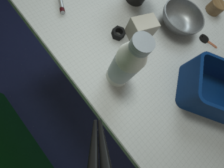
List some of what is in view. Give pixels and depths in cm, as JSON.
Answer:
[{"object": "nut", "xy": [118, 31], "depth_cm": 30.0}, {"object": "block", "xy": [142, 24], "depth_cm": 27.7}, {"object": "bin", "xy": [220, 90], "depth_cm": 32.1}, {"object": "bottle", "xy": [130, 58], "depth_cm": 18.0}, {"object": "bowl", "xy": [183, 16], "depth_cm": 36.3}, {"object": "battery", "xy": [61, 4], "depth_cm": 27.7}]

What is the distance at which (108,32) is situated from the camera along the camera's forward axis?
298 millimetres

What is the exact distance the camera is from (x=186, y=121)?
278 mm

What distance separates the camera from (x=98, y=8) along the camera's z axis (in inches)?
12.28

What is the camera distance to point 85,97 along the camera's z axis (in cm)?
24.2

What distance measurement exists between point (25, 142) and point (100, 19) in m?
0.847

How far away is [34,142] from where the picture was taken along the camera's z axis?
0.916 meters

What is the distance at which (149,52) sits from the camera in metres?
0.166

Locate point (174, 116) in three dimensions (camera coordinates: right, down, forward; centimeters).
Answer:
(12.1, 6.4, 27.5)

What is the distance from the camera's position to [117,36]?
0.286m

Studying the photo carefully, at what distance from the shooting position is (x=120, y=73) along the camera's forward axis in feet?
0.690

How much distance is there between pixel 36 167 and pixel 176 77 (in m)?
0.824

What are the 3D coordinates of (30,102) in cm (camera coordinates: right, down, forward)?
(-66.1, 15.5, 104.6)
